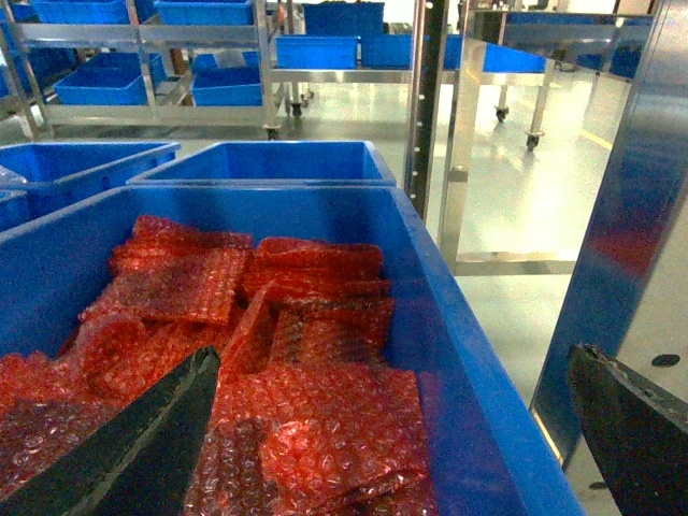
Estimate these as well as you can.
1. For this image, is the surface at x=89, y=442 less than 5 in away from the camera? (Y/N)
Y
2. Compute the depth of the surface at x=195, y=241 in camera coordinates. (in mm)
Roughly 483 mm.
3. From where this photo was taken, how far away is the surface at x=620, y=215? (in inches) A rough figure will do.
That's 8 in.
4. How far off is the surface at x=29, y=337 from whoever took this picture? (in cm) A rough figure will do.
Estimated at 35 cm.
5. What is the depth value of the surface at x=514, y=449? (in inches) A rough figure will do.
6 in.
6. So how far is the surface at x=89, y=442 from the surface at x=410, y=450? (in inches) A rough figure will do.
My estimate is 8 in.
